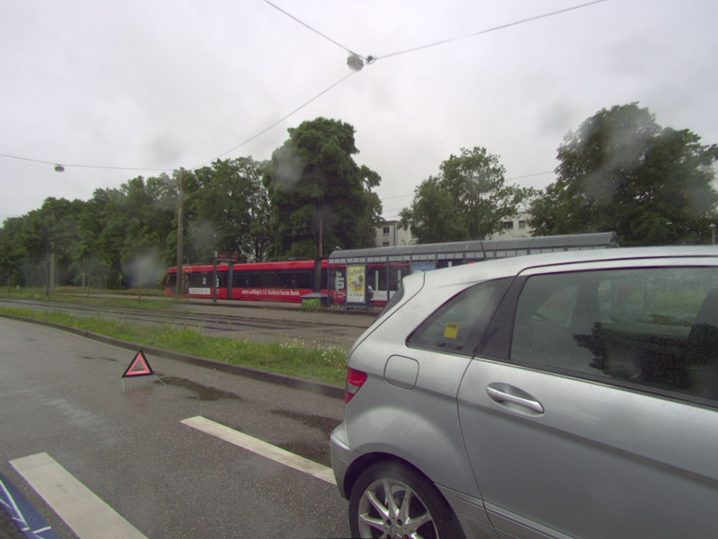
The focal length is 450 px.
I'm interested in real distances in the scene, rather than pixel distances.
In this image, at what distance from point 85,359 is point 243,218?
4640 cm

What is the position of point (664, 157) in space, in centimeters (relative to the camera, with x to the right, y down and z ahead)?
(2652, -942, 3875)

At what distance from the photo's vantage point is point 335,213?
1971 inches

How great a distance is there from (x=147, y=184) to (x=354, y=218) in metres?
44.6

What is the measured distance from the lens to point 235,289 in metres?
38.4

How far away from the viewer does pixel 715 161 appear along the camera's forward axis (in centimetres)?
4916

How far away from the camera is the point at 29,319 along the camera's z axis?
16741mm

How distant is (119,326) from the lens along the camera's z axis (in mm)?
12094

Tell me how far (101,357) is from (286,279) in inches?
1132

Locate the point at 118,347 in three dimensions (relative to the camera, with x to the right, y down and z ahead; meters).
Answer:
(-5.35, 1.69, 9.98)

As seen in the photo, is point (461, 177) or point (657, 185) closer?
point (657, 185)

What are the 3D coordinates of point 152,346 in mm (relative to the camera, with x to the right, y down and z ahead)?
(-4277, 1548, 9270)

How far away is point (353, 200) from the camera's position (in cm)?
4733

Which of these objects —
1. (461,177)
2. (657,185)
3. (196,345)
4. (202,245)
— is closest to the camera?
(196,345)

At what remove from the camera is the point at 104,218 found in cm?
7794

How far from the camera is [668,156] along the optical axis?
1517 inches

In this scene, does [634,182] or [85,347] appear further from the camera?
[634,182]

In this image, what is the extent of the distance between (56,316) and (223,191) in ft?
142

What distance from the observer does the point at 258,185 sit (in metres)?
57.7

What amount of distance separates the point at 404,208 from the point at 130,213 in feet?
154

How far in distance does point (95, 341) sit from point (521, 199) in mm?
64535

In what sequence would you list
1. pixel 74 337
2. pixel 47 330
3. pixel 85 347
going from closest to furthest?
pixel 85 347 < pixel 74 337 < pixel 47 330

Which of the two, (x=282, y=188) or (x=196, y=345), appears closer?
(x=196, y=345)
